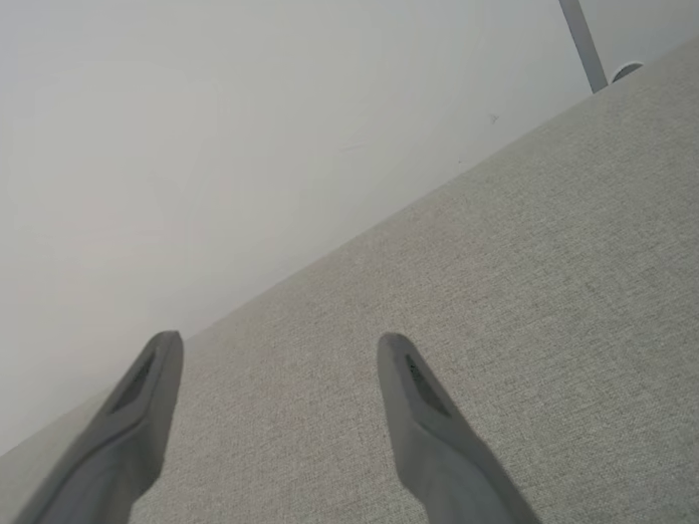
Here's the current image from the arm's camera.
viewer distance to the surface at (465, 213)	36 centimeters.
depth at the surface at (450, 459)	9 centimeters.
est. distance the surface at (225, 395) to the surface at (465, 213)	21 centimeters.
the surface at (627, 195) z-depth	29 centimeters.
far object the surface at (691, 84) vs the surface at (268, 280)	The surface at (268, 280).
the surface at (47, 258) depth value	60 centimeters.
the surface at (268, 280) ↔ the surface at (627, 195) distance	44 centimeters.
